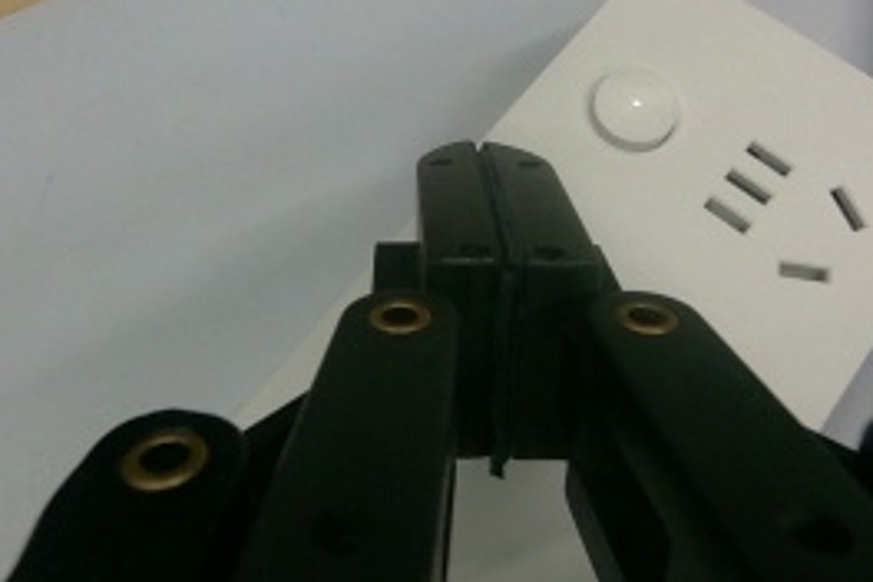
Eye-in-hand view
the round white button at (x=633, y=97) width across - 1.5 centimetres
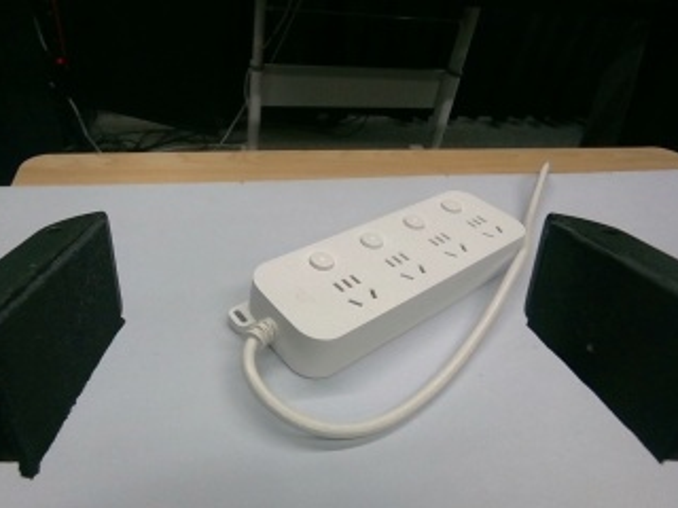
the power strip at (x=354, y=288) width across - 7.6 centimetres
